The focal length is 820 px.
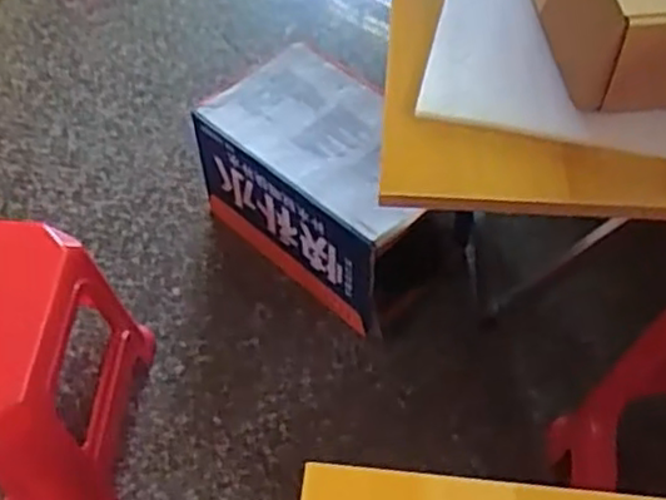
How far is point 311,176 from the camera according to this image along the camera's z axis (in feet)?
3.442

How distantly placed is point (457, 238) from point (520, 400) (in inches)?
9.95

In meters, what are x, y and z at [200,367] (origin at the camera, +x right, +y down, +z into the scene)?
(-0.176, 0.157, 1.092)

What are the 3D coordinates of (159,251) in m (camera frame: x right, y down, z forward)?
(-0.257, 0.003, 1.223)

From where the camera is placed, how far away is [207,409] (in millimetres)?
1054

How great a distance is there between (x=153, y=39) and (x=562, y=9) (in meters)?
1.015

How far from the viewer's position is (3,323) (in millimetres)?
841

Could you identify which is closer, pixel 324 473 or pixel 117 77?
pixel 324 473

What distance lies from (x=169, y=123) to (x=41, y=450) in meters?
0.670

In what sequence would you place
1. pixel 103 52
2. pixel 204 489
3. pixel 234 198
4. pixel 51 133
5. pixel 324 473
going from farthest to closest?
pixel 103 52, pixel 51 133, pixel 234 198, pixel 204 489, pixel 324 473

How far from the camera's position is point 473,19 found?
705mm

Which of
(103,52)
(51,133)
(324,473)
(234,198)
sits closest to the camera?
(324,473)

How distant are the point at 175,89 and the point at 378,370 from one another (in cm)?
66.5

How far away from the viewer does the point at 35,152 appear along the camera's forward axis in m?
1.349

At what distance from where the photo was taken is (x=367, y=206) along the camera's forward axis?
3.301 feet

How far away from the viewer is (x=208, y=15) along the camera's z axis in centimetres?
157.4

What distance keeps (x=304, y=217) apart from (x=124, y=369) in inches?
11.81

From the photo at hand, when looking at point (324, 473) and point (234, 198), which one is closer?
point (324, 473)

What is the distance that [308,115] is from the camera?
1.112m

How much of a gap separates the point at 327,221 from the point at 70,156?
55.4 centimetres

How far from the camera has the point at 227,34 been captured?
5.073ft

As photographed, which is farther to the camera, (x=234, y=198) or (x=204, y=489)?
(x=234, y=198)

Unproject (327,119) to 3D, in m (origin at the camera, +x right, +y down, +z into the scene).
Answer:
(-0.007, -0.174, 1.104)
